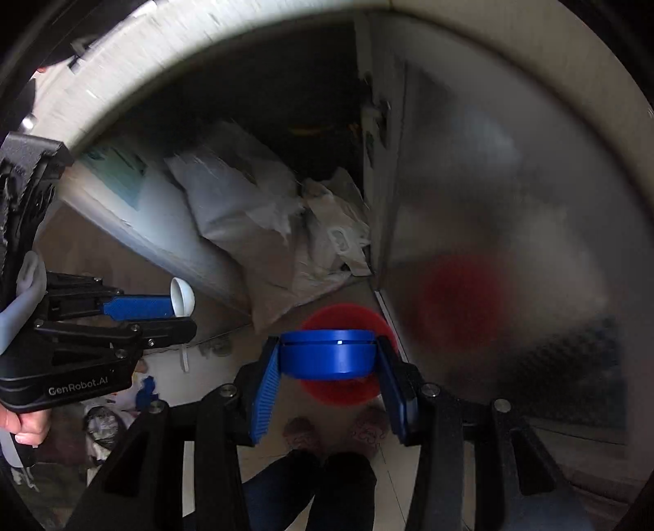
Taking depth into account, what's the distance between the round blue tub at pixel x=327, y=353 and pixel x=279, y=404, in cm? Answer "None" if you can't see it.
66.1
the camera and pixel x=475, y=416 more than 10 cm apart?
No
